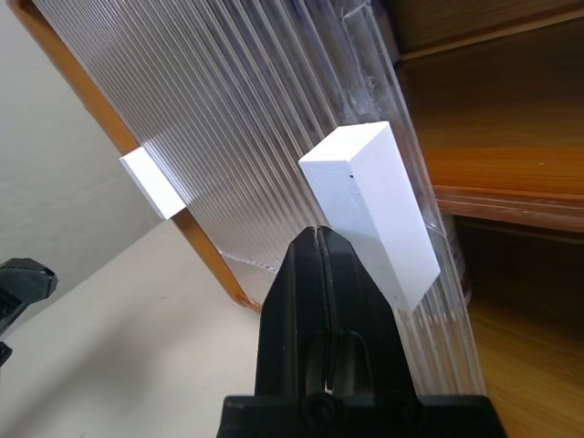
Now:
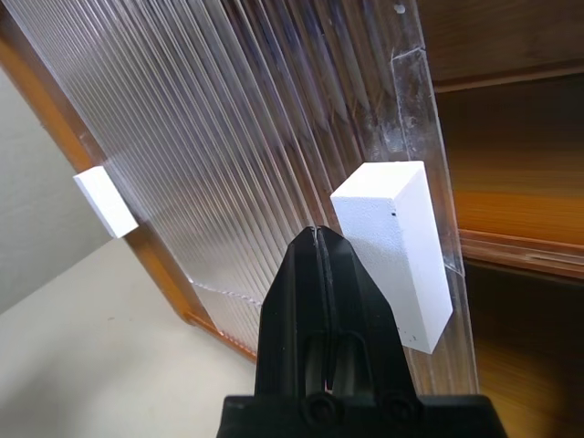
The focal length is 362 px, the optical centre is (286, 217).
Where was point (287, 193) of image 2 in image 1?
hidden
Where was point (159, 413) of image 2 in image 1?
[216, 383]
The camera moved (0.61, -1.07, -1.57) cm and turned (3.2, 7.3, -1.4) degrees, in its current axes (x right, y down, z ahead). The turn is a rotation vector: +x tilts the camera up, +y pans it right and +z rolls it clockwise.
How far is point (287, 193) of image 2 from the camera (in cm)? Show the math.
Match in image 1: hidden, so can't triangulate
Depth ≈ 15.3 cm
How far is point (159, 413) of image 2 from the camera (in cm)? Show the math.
Match in image 1: (216, 383)
Lens distortion: small
Corrected for the turn = (216, 383) rotated by (-3.2, -7.3, 1.4) degrees = (159, 412)
Disparity in y = 412 - 413 = -1 px, too small to triangulate
Depth ≈ 32.3 cm
